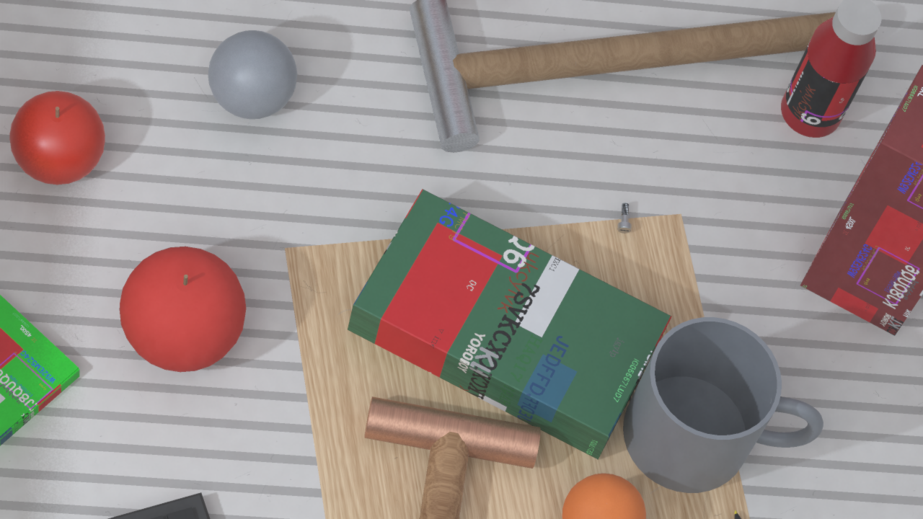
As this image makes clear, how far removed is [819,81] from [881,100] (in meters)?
0.10

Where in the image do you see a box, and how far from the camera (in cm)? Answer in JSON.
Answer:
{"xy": [508, 323], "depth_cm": 168.9}

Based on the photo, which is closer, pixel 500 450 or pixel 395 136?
pixel 500 450

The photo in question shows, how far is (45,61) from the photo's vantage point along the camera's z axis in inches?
69.89

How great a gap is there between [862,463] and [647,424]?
0.541ft

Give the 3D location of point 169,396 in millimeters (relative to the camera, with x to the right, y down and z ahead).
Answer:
(-188, 88, 1677)

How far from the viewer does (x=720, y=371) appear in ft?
5.61

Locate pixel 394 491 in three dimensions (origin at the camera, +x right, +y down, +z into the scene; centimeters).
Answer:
(-4.3, 14.8, 166.8)

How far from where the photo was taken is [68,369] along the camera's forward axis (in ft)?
5.45

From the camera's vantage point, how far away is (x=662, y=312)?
5.603 feet

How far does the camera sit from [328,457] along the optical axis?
167.2 cm

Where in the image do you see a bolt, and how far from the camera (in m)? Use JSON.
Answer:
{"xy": [624, 222], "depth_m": 1.769}

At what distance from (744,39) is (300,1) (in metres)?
0.31

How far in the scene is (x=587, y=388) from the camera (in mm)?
1676

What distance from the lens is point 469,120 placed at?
5.812 feet

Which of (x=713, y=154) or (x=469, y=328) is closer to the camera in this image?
(x=469, y=328)

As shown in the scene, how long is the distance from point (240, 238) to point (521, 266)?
0.620 feet

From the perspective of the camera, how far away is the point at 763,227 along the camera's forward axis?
5.882 ft
